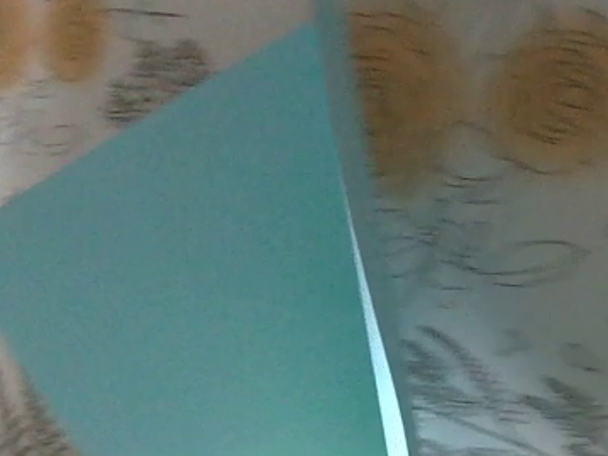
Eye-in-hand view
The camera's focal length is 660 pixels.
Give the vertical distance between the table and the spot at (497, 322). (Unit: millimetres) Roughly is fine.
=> 0
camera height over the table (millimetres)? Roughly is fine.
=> 125
